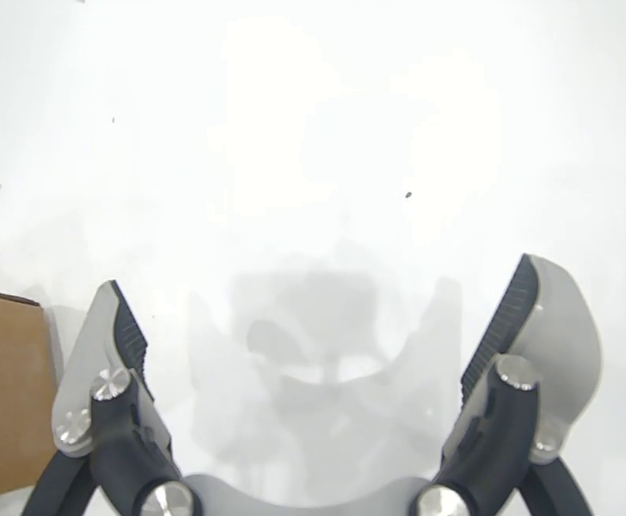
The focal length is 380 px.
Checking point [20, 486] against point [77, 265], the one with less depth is point [20, 486].
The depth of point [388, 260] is 17.7 cm.
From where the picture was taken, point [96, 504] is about 16.0 cm away.
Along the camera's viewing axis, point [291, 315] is 17.4 cm out.
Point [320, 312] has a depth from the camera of 17.4 cm.
